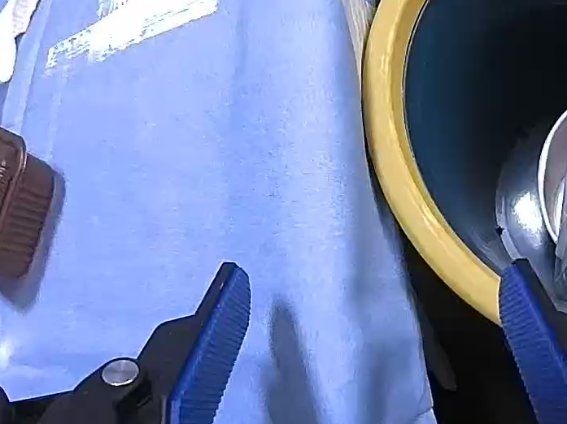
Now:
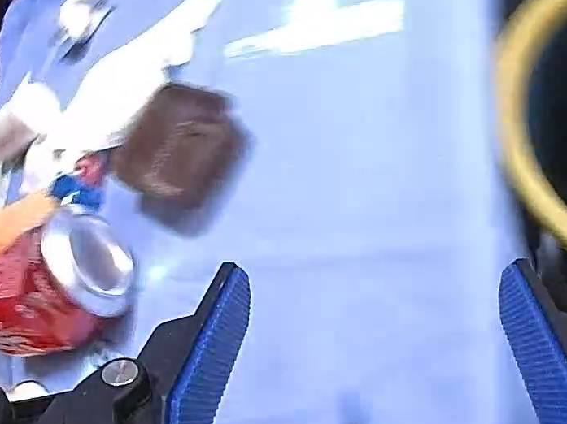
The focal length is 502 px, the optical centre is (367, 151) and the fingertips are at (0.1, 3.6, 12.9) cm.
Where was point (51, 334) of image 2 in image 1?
out of view
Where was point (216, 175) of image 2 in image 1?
[33, 232]
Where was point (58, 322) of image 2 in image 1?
out of view
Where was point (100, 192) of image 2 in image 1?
out of view
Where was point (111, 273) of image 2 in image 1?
out of view
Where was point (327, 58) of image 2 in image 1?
[140, 60]
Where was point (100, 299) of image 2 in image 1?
out of view
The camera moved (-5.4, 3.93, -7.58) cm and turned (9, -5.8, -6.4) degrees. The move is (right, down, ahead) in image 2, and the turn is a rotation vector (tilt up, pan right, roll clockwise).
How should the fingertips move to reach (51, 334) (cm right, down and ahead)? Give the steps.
Same point in image 1: out of view, so can't triangulate
Estimated depth ≈ 22.7 cm
Right of the camera ≈ -17.8 cm
Down from the camera ≈ 10.3 cm
Offset = (right, down, depth) − fingertips = (-17.8, 10.3, 22.7) − (0.1, 3.6, 12.9) = (-17.9, 6.7, 9.8) cm
If I closed now, would that point be between the fingertips? no
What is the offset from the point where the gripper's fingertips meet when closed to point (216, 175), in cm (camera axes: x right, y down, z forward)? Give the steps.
Same point in image 1: (33, 232)
Lens distortion: too large to triangulate
Estimated depth ≈ 27.6 cm
Right of the camera ≈ -8.6 cm
Down from the camera ≈ 1.3 cm
Offset = (right, down, depth) − fingertips = (-8.6, 1.3, 27.6) − (0.1, 3.6, 12.9) = (-8.7, -2.3, 14.7) cm
If I closed now, would that point be between the fingertips? no
